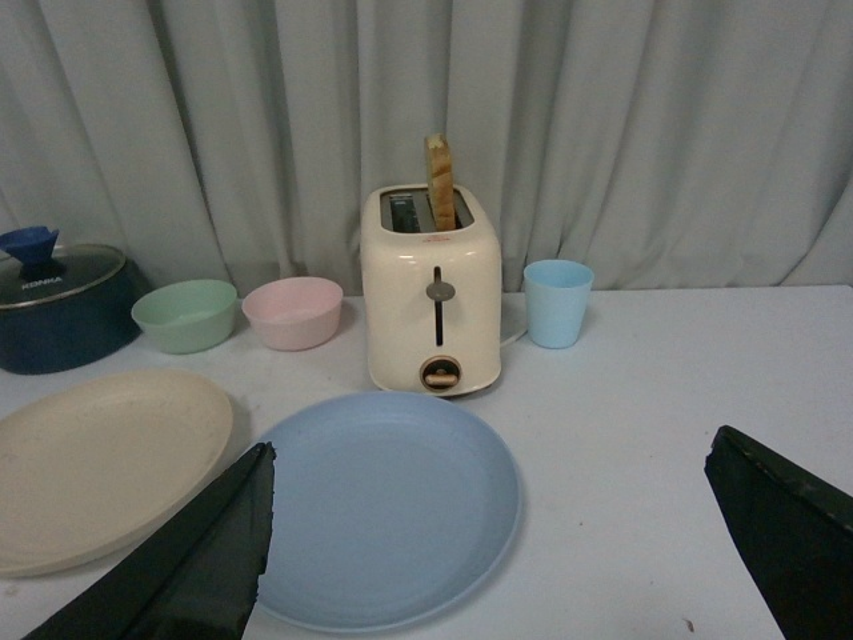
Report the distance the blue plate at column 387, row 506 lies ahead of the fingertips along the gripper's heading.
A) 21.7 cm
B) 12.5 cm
A)

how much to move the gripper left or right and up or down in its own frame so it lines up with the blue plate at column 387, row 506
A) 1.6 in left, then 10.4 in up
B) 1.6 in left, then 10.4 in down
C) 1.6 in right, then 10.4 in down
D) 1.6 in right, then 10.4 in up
B)

